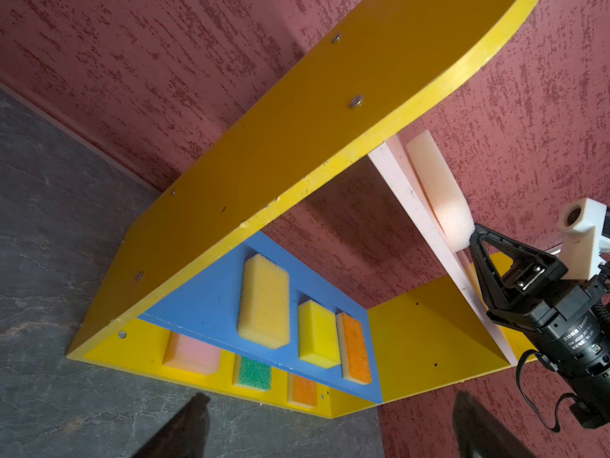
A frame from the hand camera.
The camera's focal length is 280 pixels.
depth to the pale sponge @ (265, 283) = 15.7 in.
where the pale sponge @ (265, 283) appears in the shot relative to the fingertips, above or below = Above.
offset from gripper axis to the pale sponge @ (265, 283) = Left 3.5 in / down 5.3 in.
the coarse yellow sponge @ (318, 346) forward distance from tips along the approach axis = 10.3 in.
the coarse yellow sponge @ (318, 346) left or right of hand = Left.
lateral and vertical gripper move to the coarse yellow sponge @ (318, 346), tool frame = Left 0.6 in / down 9.1 in.
